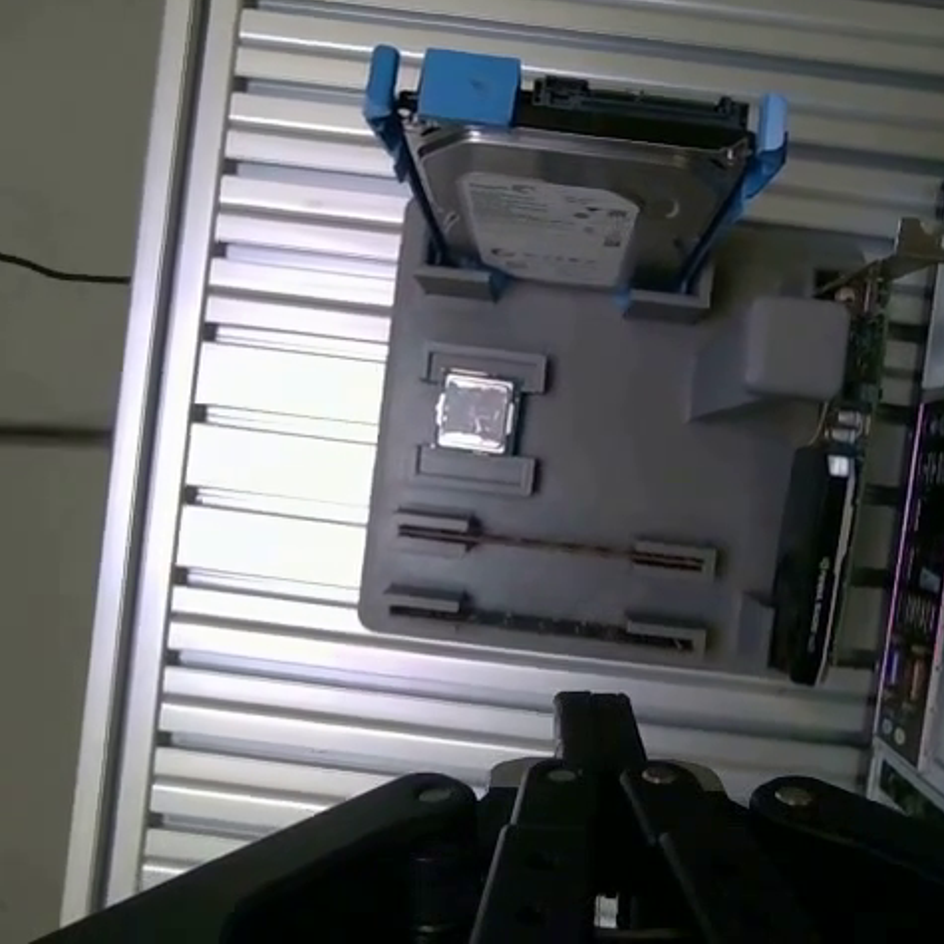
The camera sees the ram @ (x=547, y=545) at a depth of 0.365 meters.
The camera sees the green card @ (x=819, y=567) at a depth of 0.295 meters.
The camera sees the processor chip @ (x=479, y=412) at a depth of 0.355 meters.
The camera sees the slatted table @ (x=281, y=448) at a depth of 0.374 meters.
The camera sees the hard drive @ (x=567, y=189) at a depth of 0.251 meters.
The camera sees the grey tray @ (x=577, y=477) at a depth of 0.366 meters.
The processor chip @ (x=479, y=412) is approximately 0.036 meters in width.
